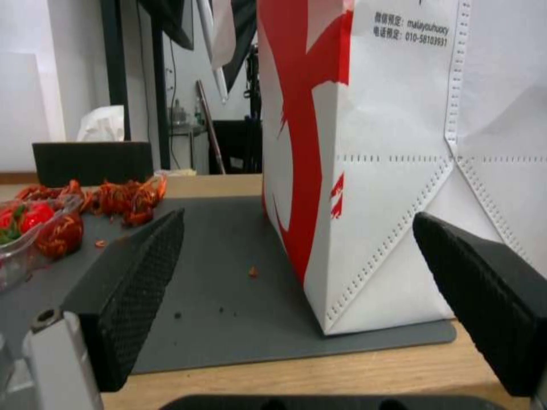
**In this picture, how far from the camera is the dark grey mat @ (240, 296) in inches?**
about 9.7 inches

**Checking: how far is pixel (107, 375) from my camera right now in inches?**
about 2.9 inches

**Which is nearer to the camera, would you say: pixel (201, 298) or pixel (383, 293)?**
pixel (383, 293)

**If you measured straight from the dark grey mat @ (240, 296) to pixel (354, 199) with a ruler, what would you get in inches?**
about 4.8 inches

